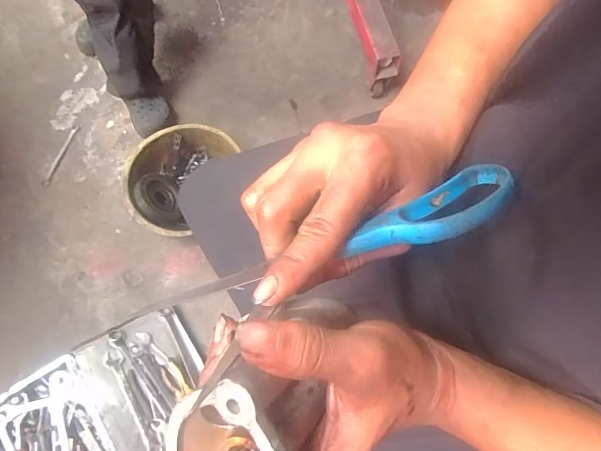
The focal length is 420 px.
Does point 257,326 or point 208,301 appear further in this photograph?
point 208,301

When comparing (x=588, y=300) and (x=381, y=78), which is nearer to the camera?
(x=588, y=300)

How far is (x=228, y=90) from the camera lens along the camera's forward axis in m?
1.314

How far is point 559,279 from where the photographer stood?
232mm

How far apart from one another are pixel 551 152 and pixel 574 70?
41 millimetres

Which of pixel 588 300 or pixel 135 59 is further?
pixel 135 59

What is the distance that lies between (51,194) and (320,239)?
1.261 m

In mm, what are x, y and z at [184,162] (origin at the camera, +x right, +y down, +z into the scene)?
(-329, -179, 1203)

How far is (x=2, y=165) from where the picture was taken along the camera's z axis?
48.75 inches

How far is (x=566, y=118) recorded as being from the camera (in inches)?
8.61

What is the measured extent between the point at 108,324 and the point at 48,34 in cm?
98.2

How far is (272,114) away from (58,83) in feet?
2.227

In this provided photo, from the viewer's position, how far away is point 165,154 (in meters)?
1.153

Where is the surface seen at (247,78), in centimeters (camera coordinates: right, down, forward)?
(-16.6, -46.2, 133.7)

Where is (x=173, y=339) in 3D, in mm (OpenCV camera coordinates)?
(-321, 289, 1072)

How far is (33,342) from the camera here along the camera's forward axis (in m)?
1.095

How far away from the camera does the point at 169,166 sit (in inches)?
45.97

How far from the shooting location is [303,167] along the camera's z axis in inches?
8.51

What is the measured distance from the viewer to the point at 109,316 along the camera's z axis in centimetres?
111.7

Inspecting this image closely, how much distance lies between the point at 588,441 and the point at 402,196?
16.3cm

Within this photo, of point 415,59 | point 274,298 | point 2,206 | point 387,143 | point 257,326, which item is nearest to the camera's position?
point 257,326

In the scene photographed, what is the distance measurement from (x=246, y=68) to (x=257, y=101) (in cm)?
13.4

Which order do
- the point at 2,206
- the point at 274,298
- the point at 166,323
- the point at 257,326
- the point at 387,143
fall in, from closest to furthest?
the point at 257,326, the point at 274,298, the point at 387,143, the point at 166,323, the point at 2,206
